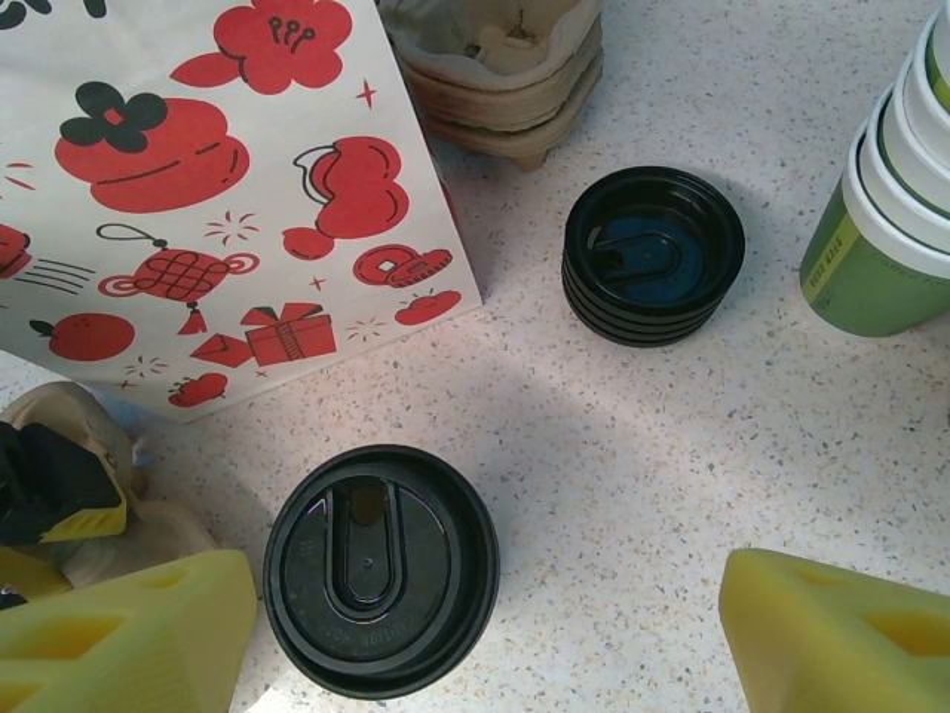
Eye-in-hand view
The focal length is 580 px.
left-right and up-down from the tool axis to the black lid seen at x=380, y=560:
Left 36 millimeters / down 82 millimeters
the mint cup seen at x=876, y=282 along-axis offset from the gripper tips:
174 millimeters
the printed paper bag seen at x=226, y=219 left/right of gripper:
Left
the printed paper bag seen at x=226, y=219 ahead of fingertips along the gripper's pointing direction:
167 millimeters
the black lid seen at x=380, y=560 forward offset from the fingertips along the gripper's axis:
85 millimeters
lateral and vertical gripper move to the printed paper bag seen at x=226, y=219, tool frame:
Left 104 millimeters / up 21 millimeters
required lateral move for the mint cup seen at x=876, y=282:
Right
